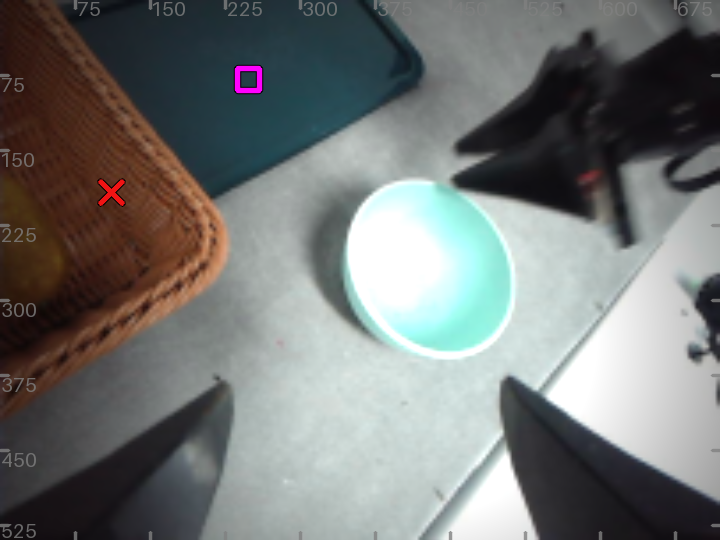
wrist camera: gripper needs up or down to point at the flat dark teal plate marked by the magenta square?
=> It's up.
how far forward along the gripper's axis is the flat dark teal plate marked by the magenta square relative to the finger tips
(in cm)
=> 30 cm from the fingertips.
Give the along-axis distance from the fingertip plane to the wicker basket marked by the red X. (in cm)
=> Still 19 cm.
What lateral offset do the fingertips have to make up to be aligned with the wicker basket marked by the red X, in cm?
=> My estimate is 15 cm to the left.
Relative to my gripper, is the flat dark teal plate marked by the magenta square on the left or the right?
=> From what I can see, left.
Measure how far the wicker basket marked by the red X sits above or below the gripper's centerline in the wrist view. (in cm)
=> Move 1 cm up.
